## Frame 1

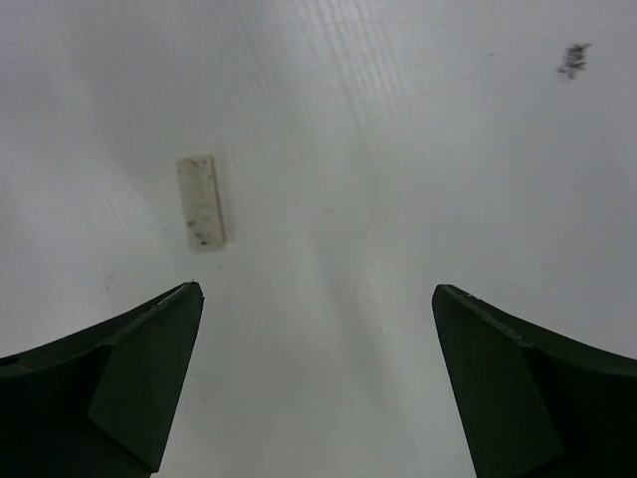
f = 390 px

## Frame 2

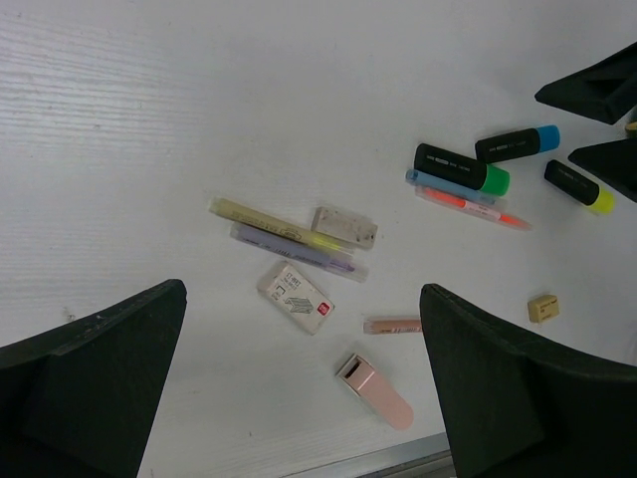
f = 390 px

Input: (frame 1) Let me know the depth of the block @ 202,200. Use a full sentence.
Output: The camera is separated from the block @ 202,200 by 22.6 centimeters.
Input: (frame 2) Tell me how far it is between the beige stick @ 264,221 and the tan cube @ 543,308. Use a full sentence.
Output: The segment joining the beige stick @ 264,221 and the tan cube @ 543,308 has a length of 31.9 centimeters.
